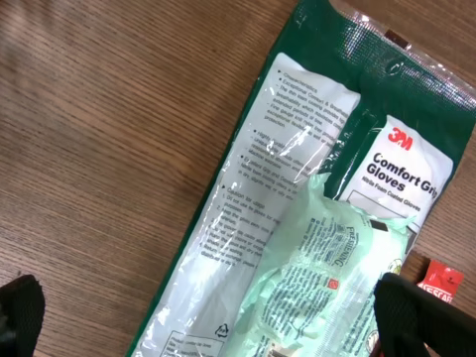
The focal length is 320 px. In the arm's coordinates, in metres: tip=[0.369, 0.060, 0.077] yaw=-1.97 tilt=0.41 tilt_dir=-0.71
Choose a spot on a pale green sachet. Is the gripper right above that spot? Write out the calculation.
Pale green sachet: pixel (334, 247)
Spot straight below the gripper: (189, 228)
Error right in the picture ~ 0.064 m
Error up in the picture ~ -0.001 m
Picture right, in the arm's axes = (cos(yaw), sin(yaw)) = (cos(-1.97), sin(-1.97)) = (-0.389, -0.921)
Picture up, in the arm's axes = (-sin(yaw), cos(yaw)) = (0.921, -0.389)
Move = error right * picture right + error up * picture up = 0.064 * (-0.389, -0.921) + (-0.001) * (0.921, -0.389) = (-0.026, -0.059) m
Goal = tip + move = (0.369, 0.060) + (-0.026, -0.059) = (0.343, 0.001) m
Distance to move = sqrt((-0.026)**2 + (-0.059)**2) = 0.064 m
Lined up (within 0.02 m)? 0.064 >= 0.02, so no
